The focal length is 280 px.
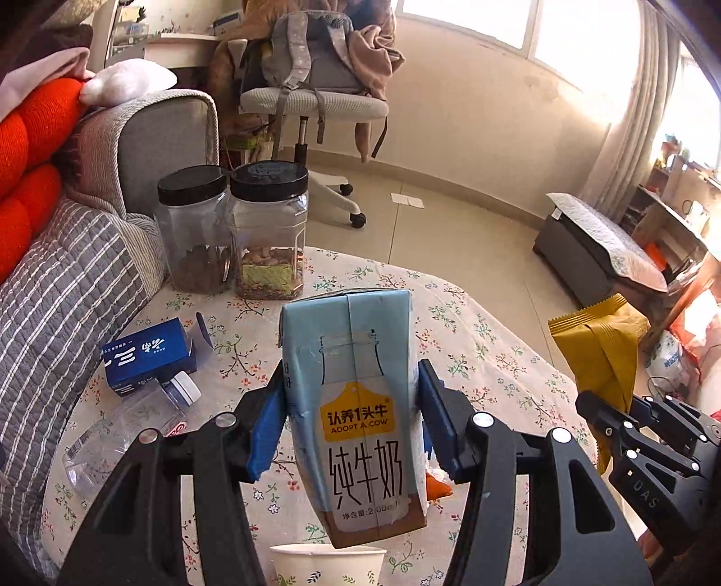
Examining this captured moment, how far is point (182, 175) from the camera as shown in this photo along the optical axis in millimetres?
278

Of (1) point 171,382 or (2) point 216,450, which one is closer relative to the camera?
(2) point 216,450

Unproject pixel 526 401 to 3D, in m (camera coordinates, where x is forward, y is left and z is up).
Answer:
(0.297, -0.224, -0.135)

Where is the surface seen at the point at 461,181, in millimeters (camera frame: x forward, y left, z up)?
(1545, -665, 732)

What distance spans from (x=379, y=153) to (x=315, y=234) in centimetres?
90.5

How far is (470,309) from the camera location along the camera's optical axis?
1.399 feet

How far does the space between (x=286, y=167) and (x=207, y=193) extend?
10.0 cm

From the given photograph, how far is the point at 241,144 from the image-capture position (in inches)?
49.16

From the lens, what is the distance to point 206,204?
10.88 inches

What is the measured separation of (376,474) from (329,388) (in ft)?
0.140

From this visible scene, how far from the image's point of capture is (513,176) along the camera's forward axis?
1.421 meters

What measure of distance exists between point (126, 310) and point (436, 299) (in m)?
0.451

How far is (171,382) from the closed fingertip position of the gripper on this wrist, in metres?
0.197

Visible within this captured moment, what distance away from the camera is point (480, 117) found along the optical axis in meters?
1.243

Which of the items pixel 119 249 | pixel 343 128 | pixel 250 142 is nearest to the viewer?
pixel 119 249

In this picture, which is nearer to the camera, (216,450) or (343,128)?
(216,450)

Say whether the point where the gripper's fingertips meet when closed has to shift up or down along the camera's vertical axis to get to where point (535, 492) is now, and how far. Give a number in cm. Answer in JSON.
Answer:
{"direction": "down", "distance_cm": 2.2}

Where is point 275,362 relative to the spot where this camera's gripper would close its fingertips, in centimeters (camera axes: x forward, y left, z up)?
(16.4, 8.9, -3.6)

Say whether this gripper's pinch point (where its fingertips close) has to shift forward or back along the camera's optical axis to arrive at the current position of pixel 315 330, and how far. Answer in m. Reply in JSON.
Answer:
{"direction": "back", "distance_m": 0.034}

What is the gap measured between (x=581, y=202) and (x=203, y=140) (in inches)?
61.46

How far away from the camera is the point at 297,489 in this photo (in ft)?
0.659

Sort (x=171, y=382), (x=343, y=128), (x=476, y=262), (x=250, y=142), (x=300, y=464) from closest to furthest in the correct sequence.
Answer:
(x=300, y=464), (x=171, y=382), (x=476, y=262), (x=250, y=142), (x=343, y=128)

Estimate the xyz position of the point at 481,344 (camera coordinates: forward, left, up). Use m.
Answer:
(0.378, -0.186, -0.067)

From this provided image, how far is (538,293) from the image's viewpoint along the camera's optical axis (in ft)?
3.248

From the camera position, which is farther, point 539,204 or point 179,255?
point 539,204

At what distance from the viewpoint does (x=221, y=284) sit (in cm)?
35.5

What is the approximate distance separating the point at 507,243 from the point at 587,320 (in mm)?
1323
